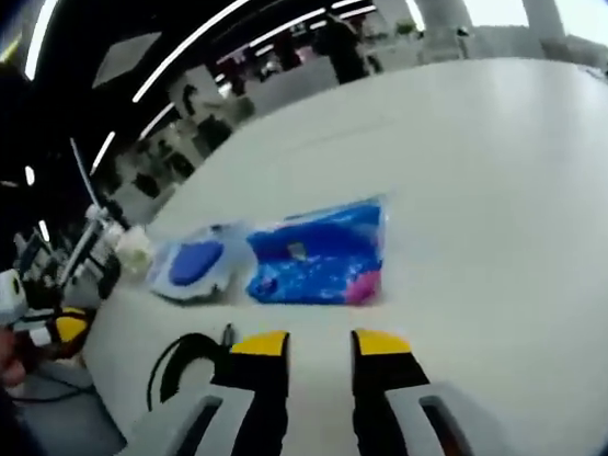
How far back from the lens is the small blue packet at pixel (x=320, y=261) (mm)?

Roughly 201 millimeters from the viewpoint.

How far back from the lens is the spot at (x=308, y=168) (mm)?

Roughly 364 millimeters from the viewpoint.

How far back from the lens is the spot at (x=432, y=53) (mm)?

Roughly 1985 millimeters from the viewpoint.

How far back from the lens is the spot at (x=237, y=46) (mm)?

Roughly 2842 millimeters from the viewpoint.

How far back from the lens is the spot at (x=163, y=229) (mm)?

Roughly 514 millimeters from the viewpoint.

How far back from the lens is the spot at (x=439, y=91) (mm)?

Roughly 393 millimeters from the viewpoint.

